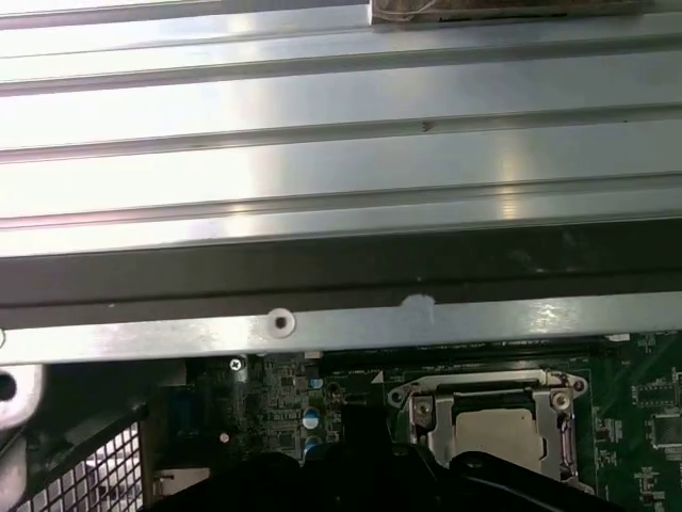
Depth ordering question: the case wall at <321, 321> in front of the cpu at <496, 428> relative to the camera? Yes or no?
Answer: Yes
Checking: how far is the spot at pixel <442, 330> from my camera right now (cm)?
Answer: 7.0 centimetres
What's the length of the vector from the case wall at <321, 321> to the cpu at <496, 428> (cm)?
Answer: 17.7 centimetres
depth from camera for the spot at pixel <59, 179>
Measure in cm.
Answer: 24.9 centimetres
Determine whether the cover at <426, 410> or the spot at pixel <118, 145> is closer to the camera.
Answer: The cover at <426, 410>
Please determine whether the spot at pixel <116, 193> is closer to the camera than the spot at pixel <656, 288>. Yes or no?
Answer: No
please estimate depth for the spot at pixel <653, 32>
Measure in cm.
Answer: 24.2 centimetres
How far away does the spot at pixel <476, 91> sit from the point where this was shot (cm)?
Answer: 24.4 centimetres
